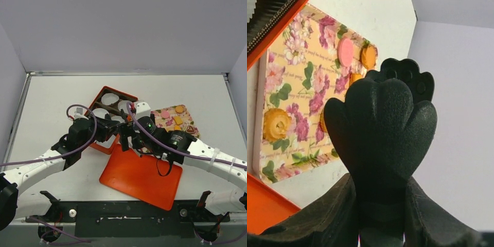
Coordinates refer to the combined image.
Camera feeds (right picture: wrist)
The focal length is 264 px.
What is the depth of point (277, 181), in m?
0.32
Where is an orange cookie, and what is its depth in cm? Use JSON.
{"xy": [368, 56], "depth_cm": 48.8}
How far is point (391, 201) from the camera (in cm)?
12.2
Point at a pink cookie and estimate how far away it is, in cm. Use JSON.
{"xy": [345, 52], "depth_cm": 42.2}
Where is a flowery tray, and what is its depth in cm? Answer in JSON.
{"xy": [298, 91], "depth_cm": 34.1}
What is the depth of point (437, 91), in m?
0.80
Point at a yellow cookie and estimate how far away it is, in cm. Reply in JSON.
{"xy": [276, 124], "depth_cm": 30.8}
